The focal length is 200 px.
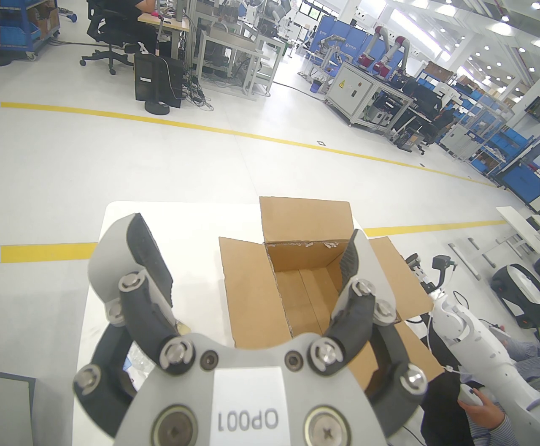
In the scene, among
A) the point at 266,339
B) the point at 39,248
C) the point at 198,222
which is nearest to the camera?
the point at 266,339

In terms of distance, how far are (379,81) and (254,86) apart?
2.31m

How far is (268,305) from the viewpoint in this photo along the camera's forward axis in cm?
37.3

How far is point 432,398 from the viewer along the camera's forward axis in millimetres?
623

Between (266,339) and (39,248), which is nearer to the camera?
(266,339)

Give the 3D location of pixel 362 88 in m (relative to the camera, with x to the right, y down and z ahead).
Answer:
(2.062, -2.551, 3.791)

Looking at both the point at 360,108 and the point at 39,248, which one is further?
the point at 360,108

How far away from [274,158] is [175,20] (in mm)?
1815

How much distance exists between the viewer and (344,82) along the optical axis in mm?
4130

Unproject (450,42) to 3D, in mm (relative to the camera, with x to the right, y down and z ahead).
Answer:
(6252, -5698, 5639)

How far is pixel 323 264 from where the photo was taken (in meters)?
0.65

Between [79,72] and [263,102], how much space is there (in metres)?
2.49

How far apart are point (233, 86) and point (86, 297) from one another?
11.791 ft

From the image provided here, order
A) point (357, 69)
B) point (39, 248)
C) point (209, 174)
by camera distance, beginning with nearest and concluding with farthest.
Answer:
point (39, 248)
point (209, 174)
point (357, 69)

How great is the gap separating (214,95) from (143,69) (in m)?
1.08

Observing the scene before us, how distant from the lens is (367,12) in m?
5.60

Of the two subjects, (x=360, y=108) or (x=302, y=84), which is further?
(x=302, y=84)

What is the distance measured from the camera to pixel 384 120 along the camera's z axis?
171.52 inches

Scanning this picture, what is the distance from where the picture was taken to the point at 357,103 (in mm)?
3883

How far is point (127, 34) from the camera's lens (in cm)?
218.4

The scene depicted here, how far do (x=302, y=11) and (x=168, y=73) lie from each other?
6349 mm

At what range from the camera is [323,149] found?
292.9 centimetres

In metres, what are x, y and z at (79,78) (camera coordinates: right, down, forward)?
(-1.951, -1.546, 2.028)
